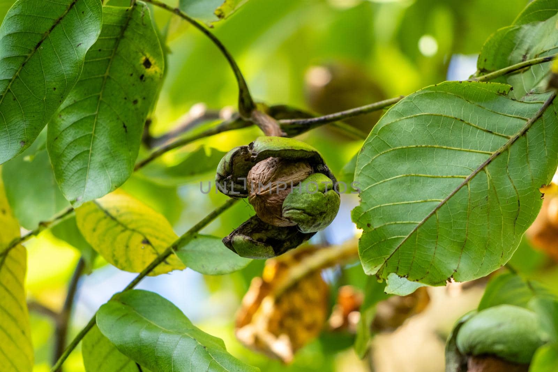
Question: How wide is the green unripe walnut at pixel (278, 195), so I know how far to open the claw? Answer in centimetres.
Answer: 5.8 cm

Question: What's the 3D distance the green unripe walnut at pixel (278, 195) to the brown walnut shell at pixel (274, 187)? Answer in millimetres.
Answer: 4 mm

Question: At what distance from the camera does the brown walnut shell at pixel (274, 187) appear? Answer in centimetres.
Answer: 40.1 cm

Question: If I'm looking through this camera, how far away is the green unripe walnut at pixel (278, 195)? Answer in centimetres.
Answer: 40.0 cm

